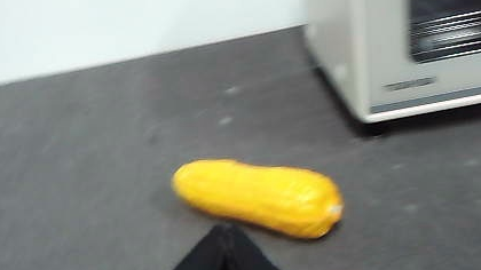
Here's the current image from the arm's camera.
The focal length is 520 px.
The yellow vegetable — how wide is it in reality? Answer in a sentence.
A grasp on the yellow vegetable requires a jaw opening of about 4.2 centimetres.
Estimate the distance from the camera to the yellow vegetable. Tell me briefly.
The depth of the yellow vegetable is 35.2 centimetres.
